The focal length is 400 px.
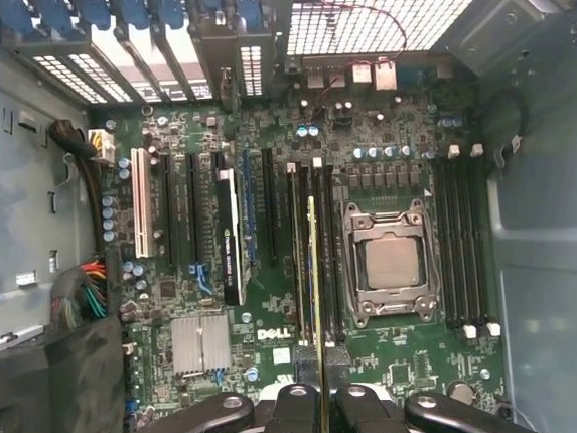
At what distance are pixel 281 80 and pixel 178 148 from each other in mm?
101

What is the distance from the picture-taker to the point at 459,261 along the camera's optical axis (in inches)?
13.14

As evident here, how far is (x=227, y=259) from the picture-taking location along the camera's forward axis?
257 millimetres

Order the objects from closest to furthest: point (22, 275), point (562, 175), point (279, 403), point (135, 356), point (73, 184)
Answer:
point (279, 403) → point (22, 275) → point (562, 175) → point (73, 184) → point (135, 356)

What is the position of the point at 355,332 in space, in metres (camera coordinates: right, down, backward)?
(0.055, 0.096, -0.328)

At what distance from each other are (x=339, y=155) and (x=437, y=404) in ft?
0.815

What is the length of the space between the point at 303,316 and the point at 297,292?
0.020m

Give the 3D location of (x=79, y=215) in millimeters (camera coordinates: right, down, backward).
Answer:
(-156, 0, -298)

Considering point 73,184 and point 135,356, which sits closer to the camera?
point 73,184

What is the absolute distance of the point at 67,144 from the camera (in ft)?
0.871

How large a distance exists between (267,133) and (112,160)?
0.414 ft

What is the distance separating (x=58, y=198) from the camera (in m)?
0.272

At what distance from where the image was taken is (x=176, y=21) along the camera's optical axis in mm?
216

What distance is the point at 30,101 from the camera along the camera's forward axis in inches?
9.63

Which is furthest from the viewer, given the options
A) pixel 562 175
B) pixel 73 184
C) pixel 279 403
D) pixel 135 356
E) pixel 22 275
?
pixel 135 356

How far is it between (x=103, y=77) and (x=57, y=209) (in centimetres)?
9.5

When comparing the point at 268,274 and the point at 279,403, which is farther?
the point at 268,274

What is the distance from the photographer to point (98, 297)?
0.947ft

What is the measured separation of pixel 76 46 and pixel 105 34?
0.063 feet

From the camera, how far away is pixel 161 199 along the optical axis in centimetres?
32.4

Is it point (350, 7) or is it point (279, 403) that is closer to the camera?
point (279, 403)

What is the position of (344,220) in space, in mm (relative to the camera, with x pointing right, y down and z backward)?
(47, 3, -331)

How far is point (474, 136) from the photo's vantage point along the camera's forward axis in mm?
340
